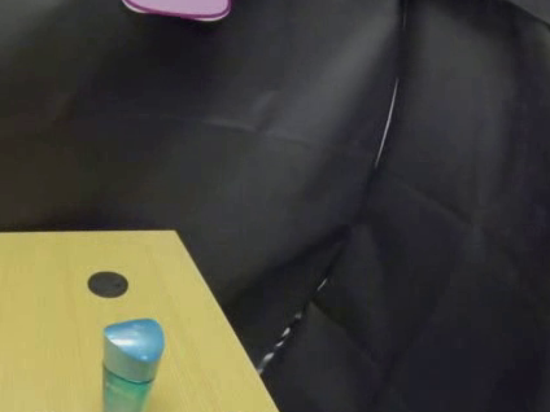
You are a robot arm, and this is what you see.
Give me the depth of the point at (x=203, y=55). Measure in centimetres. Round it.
63
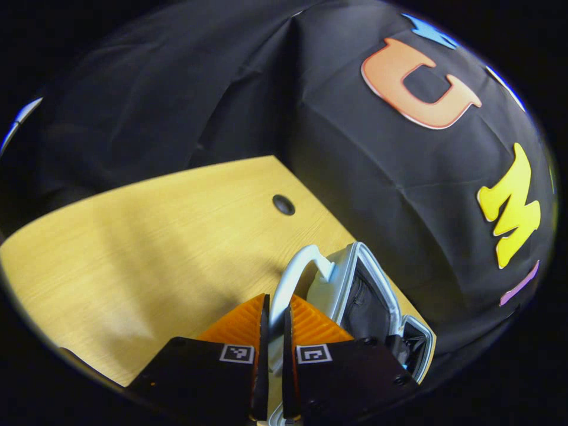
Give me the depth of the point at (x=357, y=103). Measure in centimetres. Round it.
33
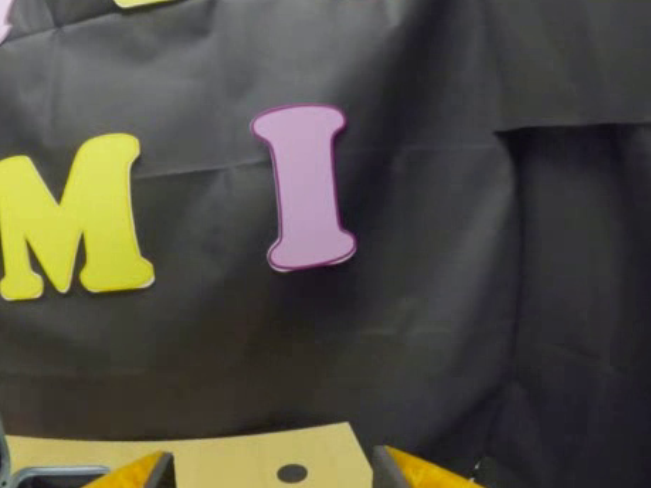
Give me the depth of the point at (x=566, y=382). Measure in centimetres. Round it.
83
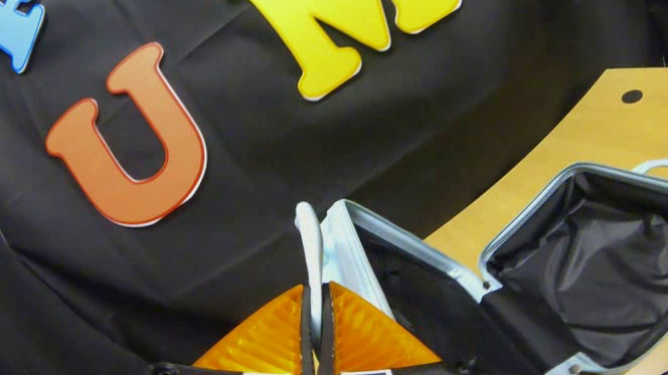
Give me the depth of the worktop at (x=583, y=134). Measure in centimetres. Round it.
47
